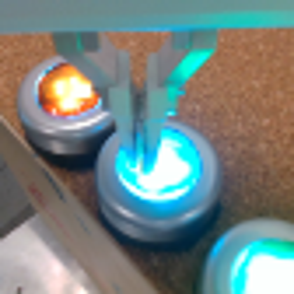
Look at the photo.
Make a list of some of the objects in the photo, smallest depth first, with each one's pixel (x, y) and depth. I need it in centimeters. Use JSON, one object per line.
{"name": "round silver push light", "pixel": [257, 257], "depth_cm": 16.6}
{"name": "round silver push light", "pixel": [173, 201], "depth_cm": 18.1}
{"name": "round silver push light", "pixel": [57, 110], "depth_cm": 21.5}
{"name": "gray metal tray", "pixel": [33, 260], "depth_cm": 66.4}

